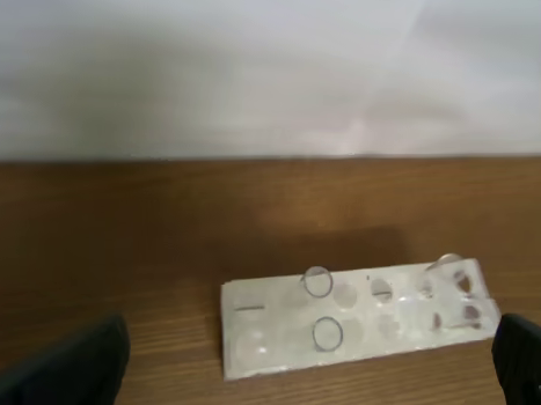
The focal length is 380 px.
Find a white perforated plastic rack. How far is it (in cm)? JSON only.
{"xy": [320, 318], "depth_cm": 22.5}
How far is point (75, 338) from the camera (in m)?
0.080
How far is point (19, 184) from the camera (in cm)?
30.6
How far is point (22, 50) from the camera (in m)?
0.218
